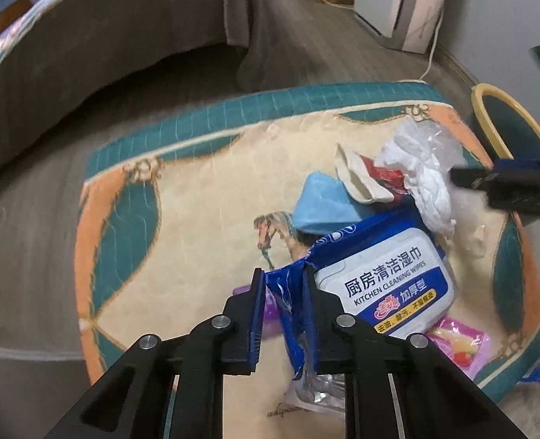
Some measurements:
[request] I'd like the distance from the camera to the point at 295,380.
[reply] Maybe 14.1cm.
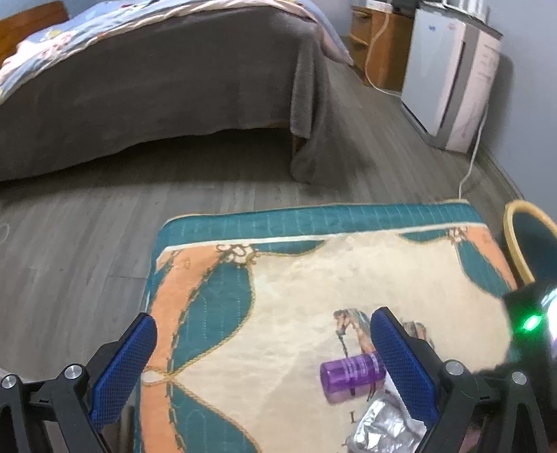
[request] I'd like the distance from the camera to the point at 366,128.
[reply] Maybe 102.4cm.
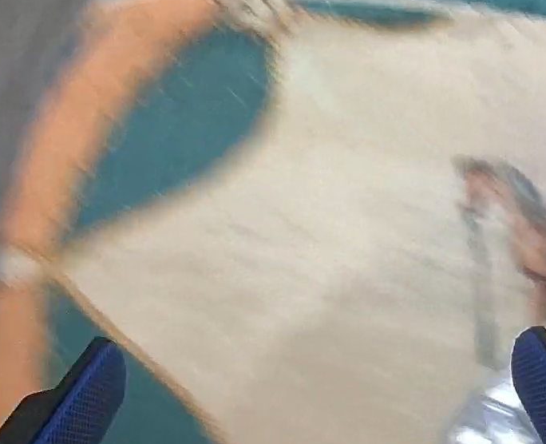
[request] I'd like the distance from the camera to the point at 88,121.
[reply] Maybe 22.7cm.
